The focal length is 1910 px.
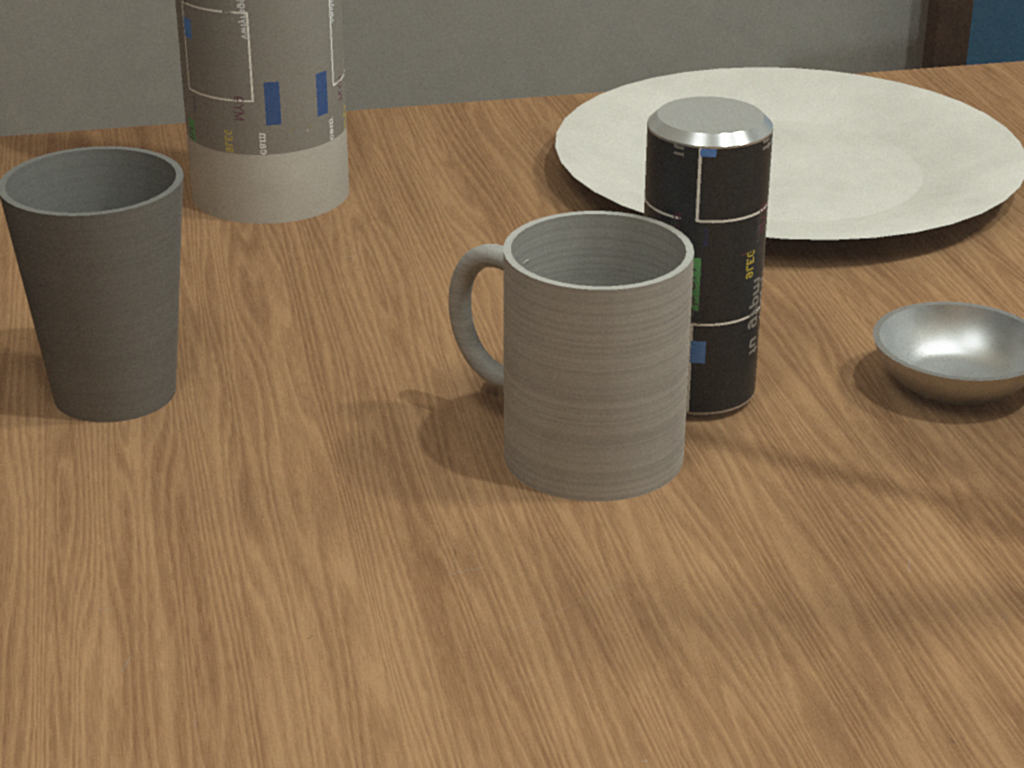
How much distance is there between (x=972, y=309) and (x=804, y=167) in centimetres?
22.9

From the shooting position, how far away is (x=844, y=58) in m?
3.39

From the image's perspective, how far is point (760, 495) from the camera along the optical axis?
0.79 meters

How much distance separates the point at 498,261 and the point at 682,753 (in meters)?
0.24

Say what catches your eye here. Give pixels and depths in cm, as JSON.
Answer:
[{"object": "can", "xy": [723, 230], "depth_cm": 80.0}, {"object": "cup", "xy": [101, 274], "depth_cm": 80.1}]

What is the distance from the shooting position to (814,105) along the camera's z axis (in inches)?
46.18

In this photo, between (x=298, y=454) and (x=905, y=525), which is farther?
(x=298, y=454)

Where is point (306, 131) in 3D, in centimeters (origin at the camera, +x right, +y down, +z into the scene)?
(-11.0, -13.5, 102.0)

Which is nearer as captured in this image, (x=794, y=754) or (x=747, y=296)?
(x=794, y=754)

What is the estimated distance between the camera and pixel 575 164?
3.496 feet

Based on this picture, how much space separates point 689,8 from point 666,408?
2646 mm

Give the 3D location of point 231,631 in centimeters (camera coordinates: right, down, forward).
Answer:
(-10.4, 9.2, 70.6)

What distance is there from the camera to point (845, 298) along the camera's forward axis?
95.5 centimetres

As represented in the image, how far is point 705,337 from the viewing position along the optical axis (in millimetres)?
824

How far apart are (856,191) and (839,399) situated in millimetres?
238

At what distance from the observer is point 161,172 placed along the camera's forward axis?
2.764 feet

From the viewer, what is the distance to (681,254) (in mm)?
784

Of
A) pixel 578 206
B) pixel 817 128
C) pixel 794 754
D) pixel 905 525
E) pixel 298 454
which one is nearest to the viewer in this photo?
pixel 794 754
